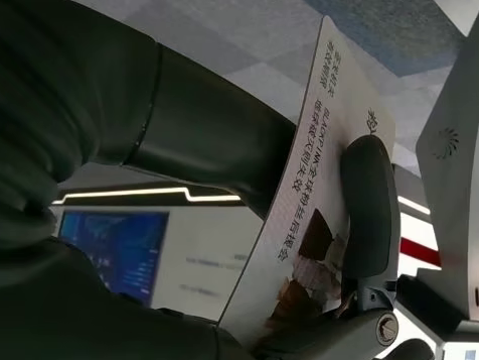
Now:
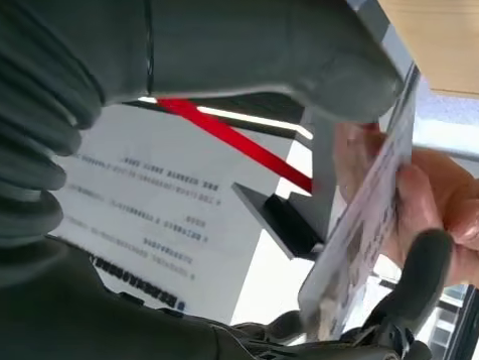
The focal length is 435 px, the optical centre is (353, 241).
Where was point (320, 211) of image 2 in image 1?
[453, 282]
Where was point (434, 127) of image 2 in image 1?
out of view
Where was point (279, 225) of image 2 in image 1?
[416, 308]
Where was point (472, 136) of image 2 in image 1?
out of view
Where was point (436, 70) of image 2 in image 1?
out of view
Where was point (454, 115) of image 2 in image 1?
out of view
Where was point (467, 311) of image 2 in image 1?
out of view
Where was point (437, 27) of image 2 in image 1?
out of view
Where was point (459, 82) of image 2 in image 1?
out of view
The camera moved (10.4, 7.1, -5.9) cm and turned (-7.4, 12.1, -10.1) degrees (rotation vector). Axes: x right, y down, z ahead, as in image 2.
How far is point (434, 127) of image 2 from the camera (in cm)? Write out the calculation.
In image 1: out of view, so can't triangulate
Depth by eye ≈ 294.7 cm
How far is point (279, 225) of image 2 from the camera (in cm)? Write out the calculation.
In image 1: (416, 308)
Lens distortion: small
With the camera's turn undone = (416, 308) rotated by (7.4, -12.1, 10.1) degrees = (316, 253)
Parallax in x = 316 − 279 = 37 px
Pixels from centre = 316 − 353 = -37 px
Depth = (focal length × move right − pixels from centre × move ahead) / parallax = (435 × 10.4 − (-37) × (-5.9)) / 37 = (4524 − 218.3) / 37 = 4305.7 / 37 = 116.4 cm
